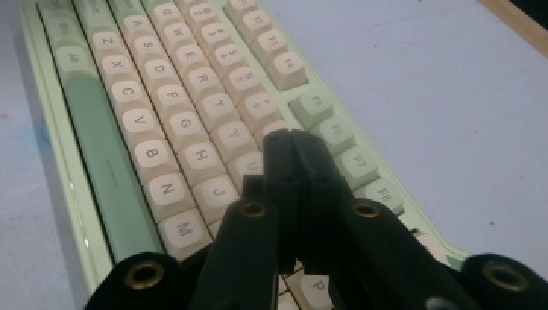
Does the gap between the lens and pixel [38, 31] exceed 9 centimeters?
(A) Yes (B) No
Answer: (A) Yes
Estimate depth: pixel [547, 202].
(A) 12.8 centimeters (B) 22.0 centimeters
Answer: (B) 22.0 centimeters
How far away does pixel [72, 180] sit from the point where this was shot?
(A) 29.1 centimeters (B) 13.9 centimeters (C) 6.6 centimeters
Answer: (B) 13.9 centimeters
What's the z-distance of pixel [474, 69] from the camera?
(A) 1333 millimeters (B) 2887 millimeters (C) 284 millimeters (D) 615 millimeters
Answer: (C) 284 millimeters
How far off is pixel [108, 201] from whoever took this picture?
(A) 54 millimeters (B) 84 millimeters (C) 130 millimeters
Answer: (C) 130 millimeters
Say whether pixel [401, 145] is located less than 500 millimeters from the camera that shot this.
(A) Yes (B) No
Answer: (A) Yes
